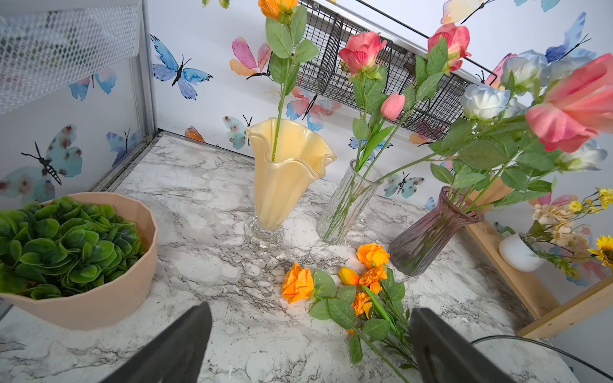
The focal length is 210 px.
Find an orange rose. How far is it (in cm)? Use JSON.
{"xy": [298, 285], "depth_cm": 37.9}
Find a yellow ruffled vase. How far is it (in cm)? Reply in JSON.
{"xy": [284, 177], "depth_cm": 32.4}
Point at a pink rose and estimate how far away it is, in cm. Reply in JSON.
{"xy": [365, 45], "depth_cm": 36.7}
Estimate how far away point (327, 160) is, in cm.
36.2
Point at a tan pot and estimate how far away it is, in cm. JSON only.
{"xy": [90, 310], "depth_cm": 23.4}
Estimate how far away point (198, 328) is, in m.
0.09
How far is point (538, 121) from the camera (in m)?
0.23
